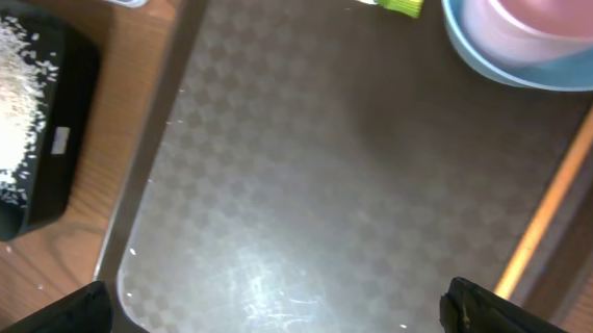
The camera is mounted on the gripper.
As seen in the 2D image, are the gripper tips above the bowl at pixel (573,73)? No
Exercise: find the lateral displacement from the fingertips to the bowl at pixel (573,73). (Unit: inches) Right by 5.5 inches
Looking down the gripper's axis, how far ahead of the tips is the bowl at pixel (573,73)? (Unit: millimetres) 92 millimetres
